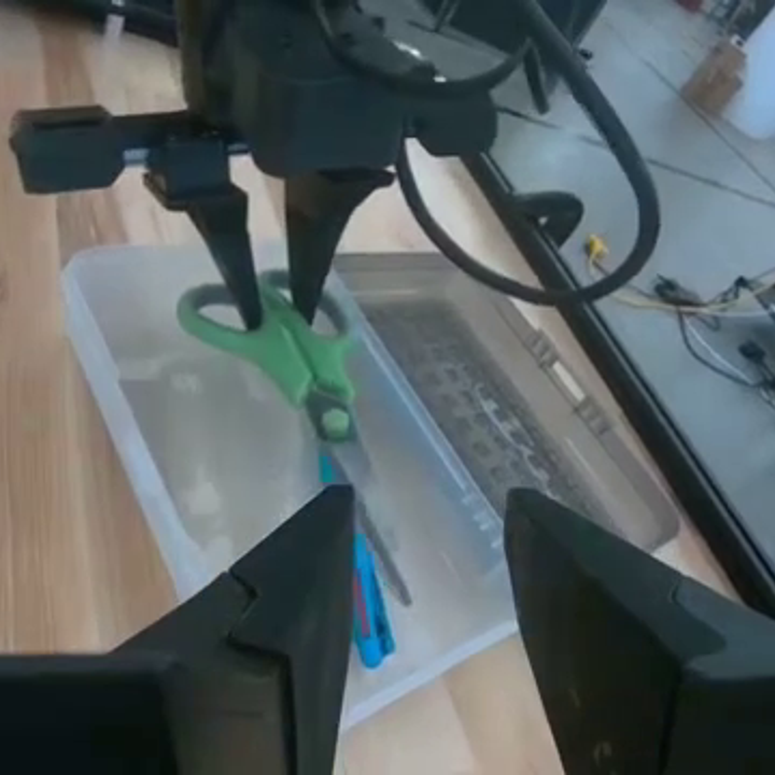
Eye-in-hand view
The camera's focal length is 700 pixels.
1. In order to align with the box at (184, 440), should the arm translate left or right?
The box at (184, 440) lies to the gripper's left.
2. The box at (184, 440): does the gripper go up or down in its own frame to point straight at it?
In the gripper frame, the vertical direction toward the box at (184, 440) is down.
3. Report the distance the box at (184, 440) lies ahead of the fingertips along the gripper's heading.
In the pointing direction, the distance still to close between the jaws and the box at (184, 440) is 6.9 inches.
